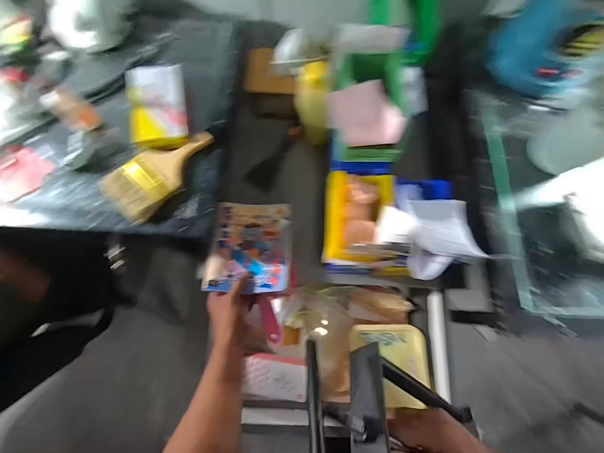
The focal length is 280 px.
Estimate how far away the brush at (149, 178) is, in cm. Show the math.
Opposite edges: (119, 212), (205, 131)
True span across the view ≈ 20.2 cm
Span in pixels = √((205 - 119)² + (212 - 131)²) = 118 px
Depth = focal length · true span / span in pixels = 280 · 20.2 / 118 = 47.9 cm
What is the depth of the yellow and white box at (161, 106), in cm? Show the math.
Opposite edges: (157, 65), (157, 149)
True span across the view ≈ 15.1 cm
Span in pixels = 149 - 65 = 84 px
Depth = focal length · true span / span in pixels = 280 · 15.1 / 84 = 50.3 cm
